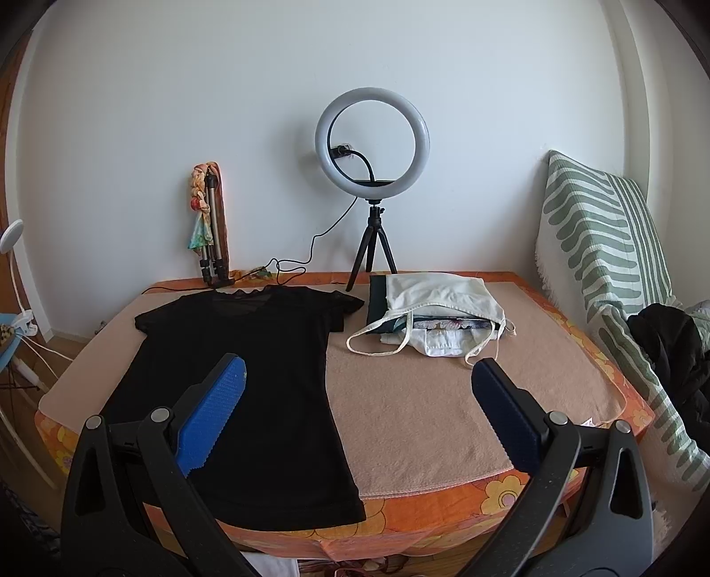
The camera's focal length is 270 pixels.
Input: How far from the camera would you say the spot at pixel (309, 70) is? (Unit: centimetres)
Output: 53.1
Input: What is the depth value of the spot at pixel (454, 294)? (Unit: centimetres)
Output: 48.7
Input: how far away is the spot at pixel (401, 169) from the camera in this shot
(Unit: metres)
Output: 0.652
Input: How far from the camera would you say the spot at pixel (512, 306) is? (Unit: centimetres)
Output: 57.6
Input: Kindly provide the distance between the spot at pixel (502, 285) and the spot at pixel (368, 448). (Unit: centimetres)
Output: 59.8
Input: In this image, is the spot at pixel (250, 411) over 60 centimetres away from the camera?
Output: nope
